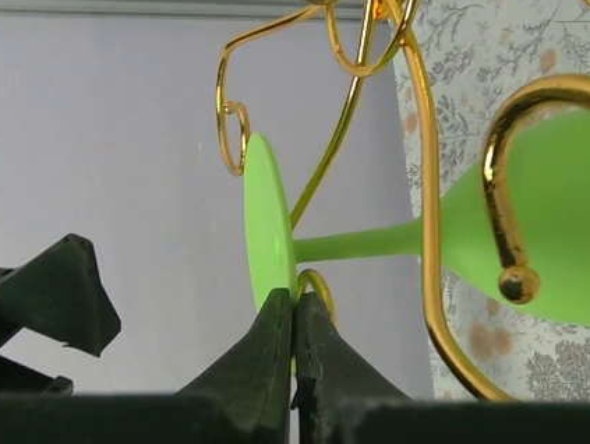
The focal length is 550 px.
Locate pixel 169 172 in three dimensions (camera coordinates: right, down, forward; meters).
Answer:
(-0.167, -0.065, 0.729)

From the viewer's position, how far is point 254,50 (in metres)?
0.779

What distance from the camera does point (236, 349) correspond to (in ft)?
0.334

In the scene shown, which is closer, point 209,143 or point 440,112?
point 440,112

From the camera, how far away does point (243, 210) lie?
2.475ft

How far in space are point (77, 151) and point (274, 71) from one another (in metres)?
0.290

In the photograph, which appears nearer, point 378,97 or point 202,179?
point 202,179

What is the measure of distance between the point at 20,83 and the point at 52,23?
0.088 metres

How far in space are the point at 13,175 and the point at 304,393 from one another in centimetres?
68.9

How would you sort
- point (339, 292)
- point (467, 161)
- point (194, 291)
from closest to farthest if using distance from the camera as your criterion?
point (467, 161), point (194, 291), point (339, 292)

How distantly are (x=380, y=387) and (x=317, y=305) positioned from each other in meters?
0.051

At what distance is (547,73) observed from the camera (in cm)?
50.7

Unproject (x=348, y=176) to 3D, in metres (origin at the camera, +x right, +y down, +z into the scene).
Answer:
(0.078, -0.066, 0.805)

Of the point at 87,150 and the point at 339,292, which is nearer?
the point at 87,150

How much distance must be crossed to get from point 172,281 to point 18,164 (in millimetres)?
238

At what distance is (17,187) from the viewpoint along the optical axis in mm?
672

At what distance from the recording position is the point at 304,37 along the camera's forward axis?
31.66 inches

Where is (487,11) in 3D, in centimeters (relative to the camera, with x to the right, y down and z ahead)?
(20.3, -22.1, 57.6)

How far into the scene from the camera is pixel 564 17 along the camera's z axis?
48.1 cm

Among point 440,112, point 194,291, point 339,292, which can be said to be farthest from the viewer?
point 339,292

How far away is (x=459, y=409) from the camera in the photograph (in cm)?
3.4

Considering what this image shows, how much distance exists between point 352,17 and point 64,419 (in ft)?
2.818

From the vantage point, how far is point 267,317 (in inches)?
4.83
